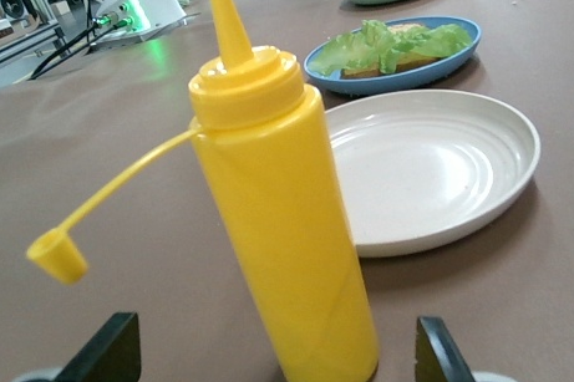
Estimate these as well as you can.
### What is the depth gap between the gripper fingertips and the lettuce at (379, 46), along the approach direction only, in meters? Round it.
0.36 m

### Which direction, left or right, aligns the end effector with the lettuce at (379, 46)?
right

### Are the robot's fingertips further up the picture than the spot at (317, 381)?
yes

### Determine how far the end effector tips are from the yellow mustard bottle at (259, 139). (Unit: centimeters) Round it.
7 cm

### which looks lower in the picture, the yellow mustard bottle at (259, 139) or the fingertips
the fingertips

